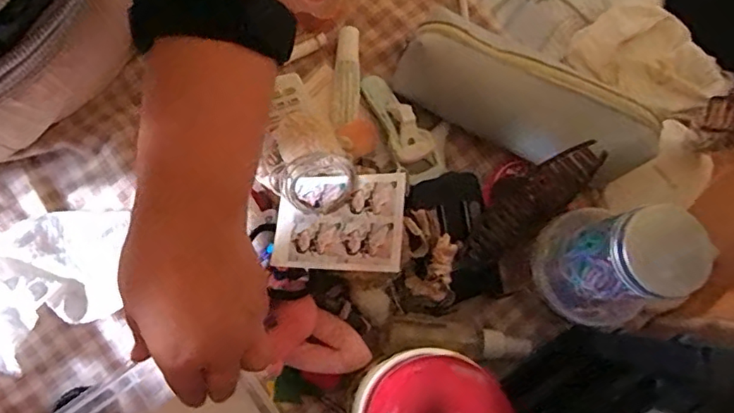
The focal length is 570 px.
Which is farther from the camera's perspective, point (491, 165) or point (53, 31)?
point (491, 165)

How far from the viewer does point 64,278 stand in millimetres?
386

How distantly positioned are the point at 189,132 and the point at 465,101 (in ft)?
0.898

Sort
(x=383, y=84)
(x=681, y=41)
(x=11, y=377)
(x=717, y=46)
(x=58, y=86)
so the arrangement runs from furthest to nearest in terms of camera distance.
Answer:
(x=717, y=46)
(x=681, y=41)
(x=383, y=84)
(x=11, y=377)
(x=58, y=86)

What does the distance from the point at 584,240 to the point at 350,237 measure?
159 millimetres

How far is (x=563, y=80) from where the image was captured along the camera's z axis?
0.441 m

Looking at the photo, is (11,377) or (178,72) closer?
(178,72)

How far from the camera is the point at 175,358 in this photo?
0.281 meters

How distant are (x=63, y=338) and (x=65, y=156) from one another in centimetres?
14.2

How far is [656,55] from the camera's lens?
861 mm

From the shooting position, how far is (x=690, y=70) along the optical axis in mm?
884

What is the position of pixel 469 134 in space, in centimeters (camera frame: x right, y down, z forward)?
(8.4, -5.9, 48.2)

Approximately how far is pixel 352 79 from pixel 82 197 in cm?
23.6

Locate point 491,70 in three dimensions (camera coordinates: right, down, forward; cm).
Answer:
(9.3, -10.3, 44.1)

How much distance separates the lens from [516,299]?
45.6cm

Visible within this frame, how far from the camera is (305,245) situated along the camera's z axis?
37.1cm

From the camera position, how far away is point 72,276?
0.389 metres

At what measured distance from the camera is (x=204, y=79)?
0.245 metres

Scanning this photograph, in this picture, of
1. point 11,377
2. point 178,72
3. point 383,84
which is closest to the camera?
point 178,72

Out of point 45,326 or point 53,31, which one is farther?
point 45,326

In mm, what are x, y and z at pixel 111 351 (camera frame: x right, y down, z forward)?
(-191, 109, 405)

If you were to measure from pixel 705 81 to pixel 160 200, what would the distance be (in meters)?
0.887

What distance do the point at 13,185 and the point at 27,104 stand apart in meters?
0.126
